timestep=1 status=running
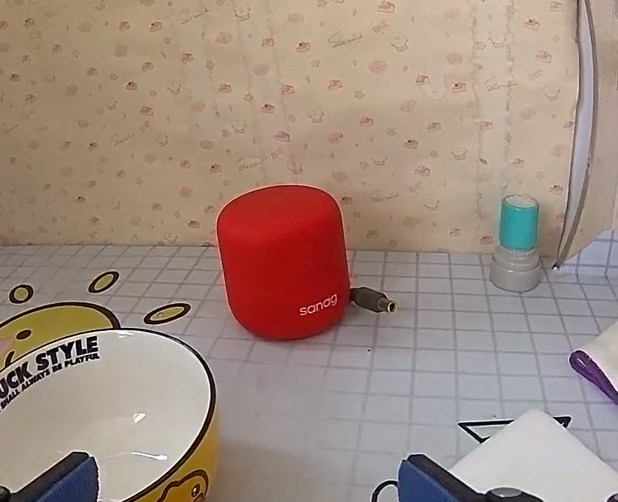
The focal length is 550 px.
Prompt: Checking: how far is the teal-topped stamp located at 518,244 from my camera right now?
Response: 37.8 centimetres.

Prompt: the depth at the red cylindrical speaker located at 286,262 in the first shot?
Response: 32.6 centimetres.

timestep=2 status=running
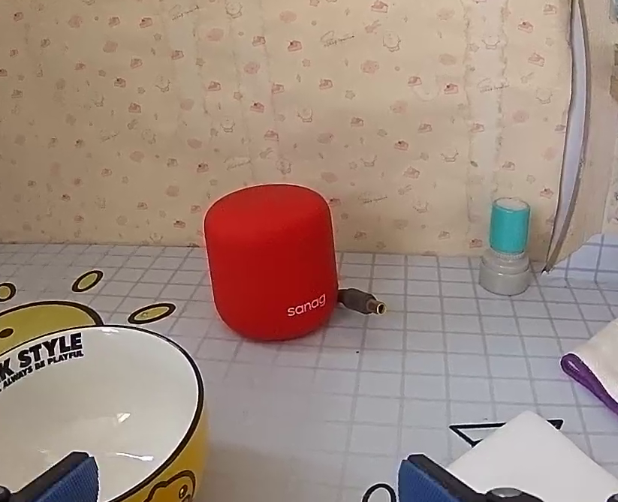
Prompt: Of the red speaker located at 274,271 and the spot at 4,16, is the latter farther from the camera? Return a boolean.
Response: True

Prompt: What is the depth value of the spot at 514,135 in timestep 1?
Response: 39.1 centimetres.

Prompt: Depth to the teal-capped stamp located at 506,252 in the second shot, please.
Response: 38.0 centimetres.

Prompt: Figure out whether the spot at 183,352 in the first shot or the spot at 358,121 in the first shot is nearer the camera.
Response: The spot at 183,352 in the first shot.

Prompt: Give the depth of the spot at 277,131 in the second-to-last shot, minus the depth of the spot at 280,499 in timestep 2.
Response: 18.5 centimetres.

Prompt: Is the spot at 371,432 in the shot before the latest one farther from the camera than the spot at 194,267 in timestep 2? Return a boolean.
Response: False

